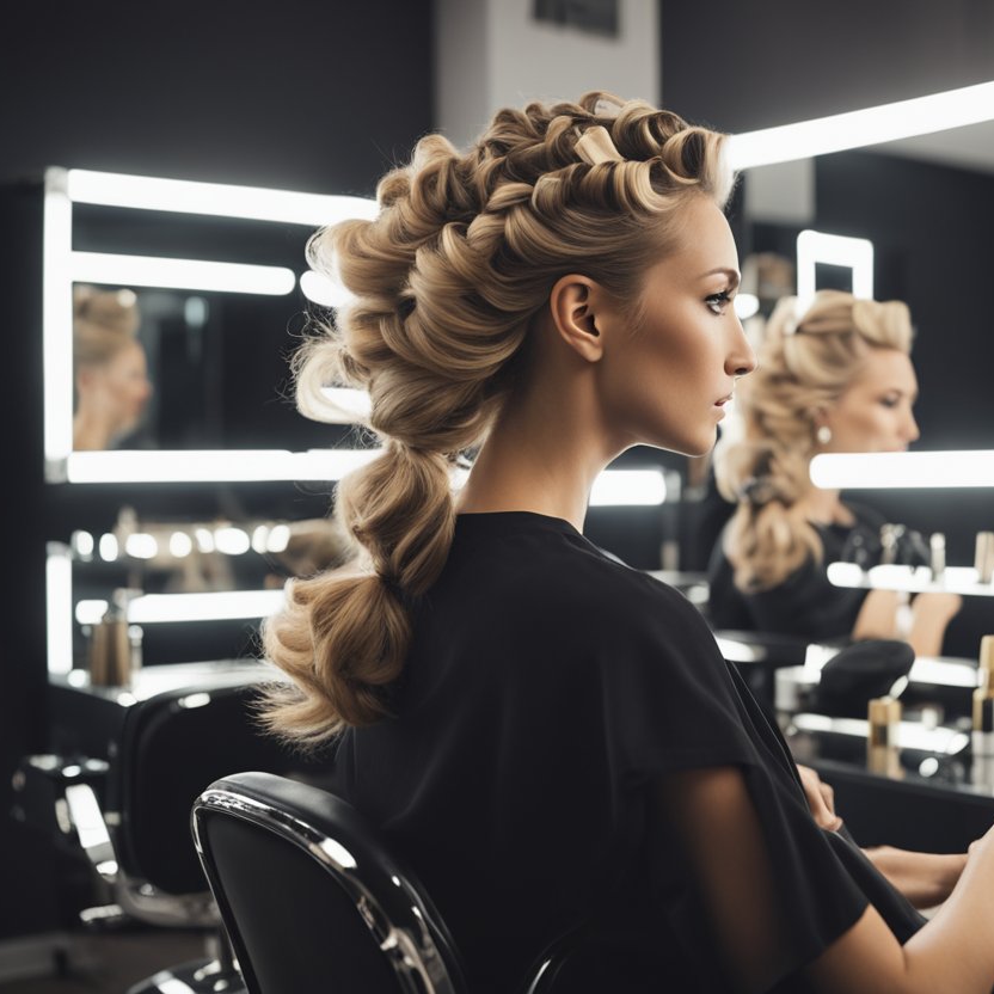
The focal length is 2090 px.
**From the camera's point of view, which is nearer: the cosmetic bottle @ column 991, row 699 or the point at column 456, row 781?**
The point at column 456, row 781

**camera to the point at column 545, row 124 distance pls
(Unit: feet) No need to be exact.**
Roughly 6 feet

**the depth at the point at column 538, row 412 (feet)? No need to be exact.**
Roughly 6 feet

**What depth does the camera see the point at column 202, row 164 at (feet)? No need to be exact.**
Roughly 12 feet

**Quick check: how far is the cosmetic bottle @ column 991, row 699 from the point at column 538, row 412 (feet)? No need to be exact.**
Roughly 3 feet

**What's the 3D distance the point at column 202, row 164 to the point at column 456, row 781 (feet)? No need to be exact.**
Roughly 7 feet

